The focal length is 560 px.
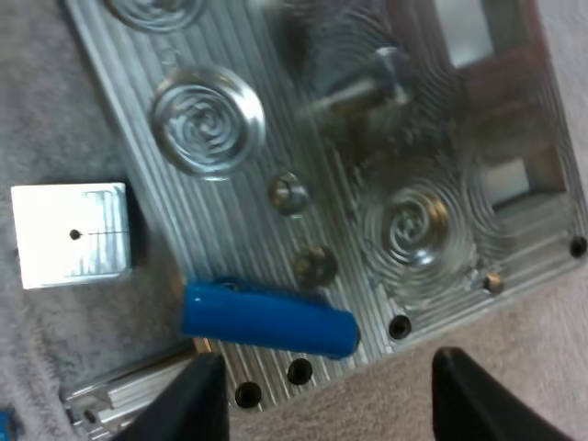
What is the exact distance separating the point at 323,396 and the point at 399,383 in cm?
4.3

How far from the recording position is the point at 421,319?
0.237 m

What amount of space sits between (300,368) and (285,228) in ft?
0.186

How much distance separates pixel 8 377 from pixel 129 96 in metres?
0.137

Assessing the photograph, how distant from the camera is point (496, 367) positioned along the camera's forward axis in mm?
319

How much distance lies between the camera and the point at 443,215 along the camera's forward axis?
0.236 metres

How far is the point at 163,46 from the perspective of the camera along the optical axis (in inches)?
7.79

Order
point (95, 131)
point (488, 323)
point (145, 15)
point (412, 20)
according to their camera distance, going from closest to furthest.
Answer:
point (145, 15) → point (412, 20) → point (95, 131) → point (488, 323)

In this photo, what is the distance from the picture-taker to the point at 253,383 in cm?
21.7

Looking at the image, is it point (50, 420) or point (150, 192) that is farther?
point (50, 420)

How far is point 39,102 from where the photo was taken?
0.783 feet

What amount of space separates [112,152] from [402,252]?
0.440 feet

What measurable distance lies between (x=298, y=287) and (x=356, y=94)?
77mm

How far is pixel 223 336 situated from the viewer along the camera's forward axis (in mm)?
200

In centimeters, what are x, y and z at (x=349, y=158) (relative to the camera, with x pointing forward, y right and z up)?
(22.1, 1.9, 2.8)

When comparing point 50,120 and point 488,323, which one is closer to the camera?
point 50,120

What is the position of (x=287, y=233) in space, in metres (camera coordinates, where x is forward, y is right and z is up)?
(0.216, -0.006, -0.002)

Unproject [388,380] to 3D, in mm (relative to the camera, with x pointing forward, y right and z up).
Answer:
(299, 46, -80)

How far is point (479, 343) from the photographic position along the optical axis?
31.4 centimetres

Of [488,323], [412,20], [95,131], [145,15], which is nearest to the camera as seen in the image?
[145,15]

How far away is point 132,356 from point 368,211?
12.8 cm

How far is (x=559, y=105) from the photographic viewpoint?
248mm

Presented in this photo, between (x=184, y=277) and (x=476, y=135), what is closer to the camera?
(x=184, y=277)
